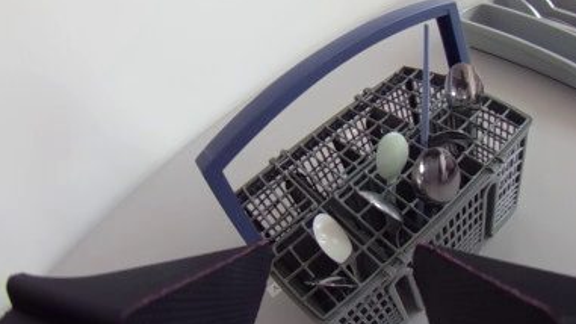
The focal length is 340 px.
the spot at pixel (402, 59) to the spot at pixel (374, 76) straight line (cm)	6
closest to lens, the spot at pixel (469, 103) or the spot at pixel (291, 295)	spot at pixel (291, 295)
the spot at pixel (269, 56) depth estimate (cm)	66
